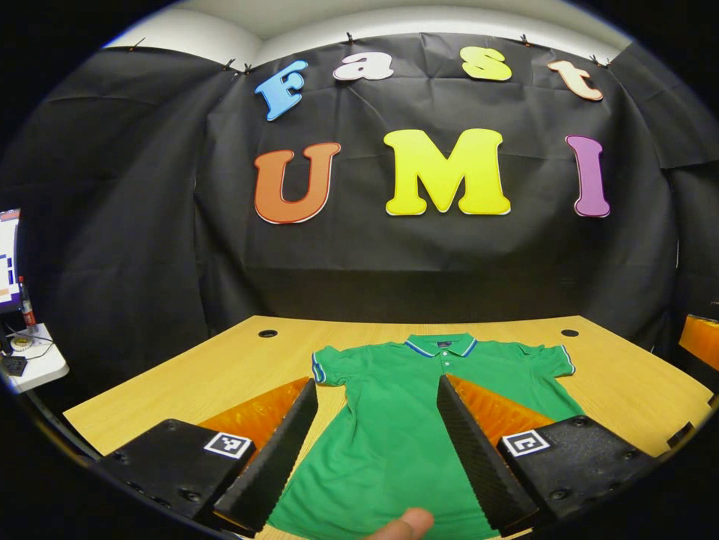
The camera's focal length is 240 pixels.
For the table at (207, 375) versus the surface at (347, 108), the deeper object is the surface at (347, 108).
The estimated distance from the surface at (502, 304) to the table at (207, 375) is 72.6 centimeters.
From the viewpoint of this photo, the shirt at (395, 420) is 25.9 centimeters away.
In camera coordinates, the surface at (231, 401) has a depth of 28.4 centimeters.
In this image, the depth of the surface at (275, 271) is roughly 68.9 centimeters.
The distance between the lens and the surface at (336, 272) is 64.5 centimeters.
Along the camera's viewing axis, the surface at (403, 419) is 25.9 centimeters out.
